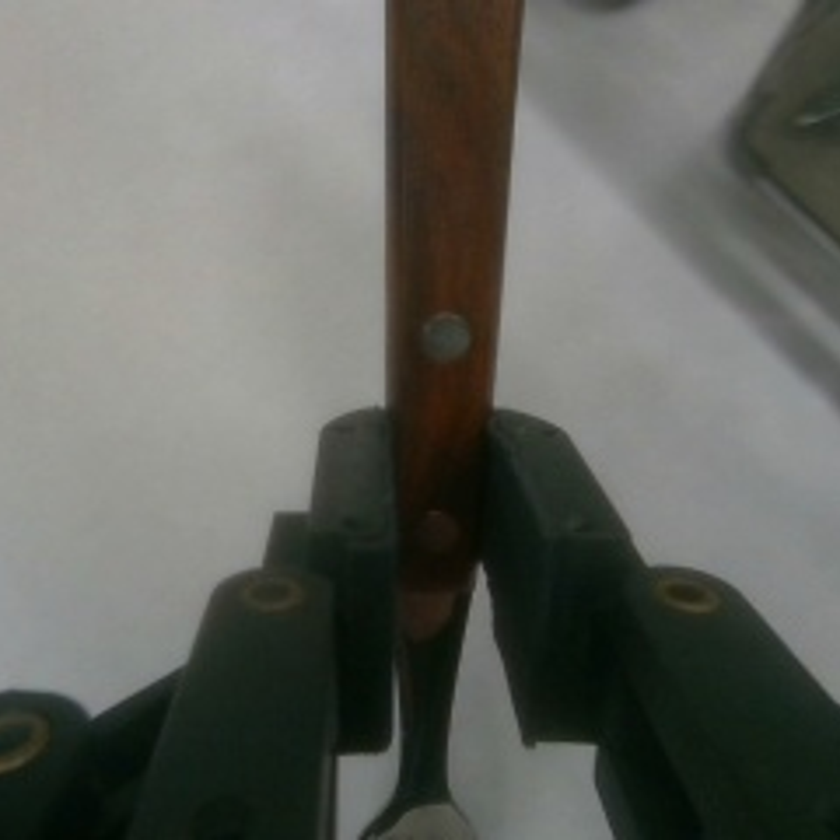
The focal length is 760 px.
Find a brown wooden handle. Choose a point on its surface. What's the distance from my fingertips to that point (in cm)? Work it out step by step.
Where the fingertips would meet: at (430, 465), depth ~ 11.2 cm
Brown wooden handle: at (449, 36), depth ~ 7.4 cm
Ahead = object depth - fingertip depth = 7.4 - 11.2 = -3.8 cm
Right of the fingertips ~ -0.1 cm
Down from the fingertips ~ -4.4 cm
Total distance = sqrt(ahead**2 + right**2 + down**2) = sqrt((-3.8)**2 + (-0.1)**2 + (-4.4)**2) = 5.8 cm
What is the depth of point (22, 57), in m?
0.181
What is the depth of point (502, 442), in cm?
8.4
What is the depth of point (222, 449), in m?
0.162
